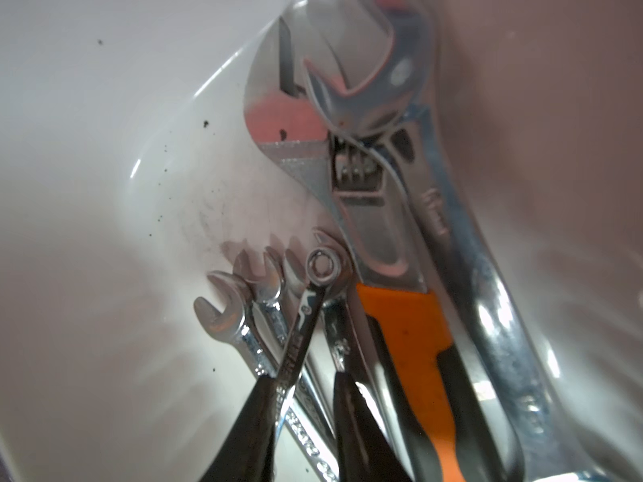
For this image, determine the depth of the orange-handled adjustable wrench at (392, 334). [cm] Format: JSON
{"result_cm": 9.1}
Which of the spot at (509, 38) and the spot at (267, 272) is at the greater distance from the camera? Format: JSON
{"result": "spot at (267, 272)"}
What's the length of the vector from the spot at (534, 60) to the orange-handled adjustable wrench at (392, 334) in cm? Format: JSON
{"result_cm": 8.2}
The spot at (186, 94) — depth in cm? Format: JSON
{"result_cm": 10.2}
Estimate how far from the lens the spot at (534, 60) is. [cm] Format: JSON
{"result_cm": 7.6}
the camera and the spot at (22, 402) more than 5 centimetres apart? Format: JSON
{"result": true}
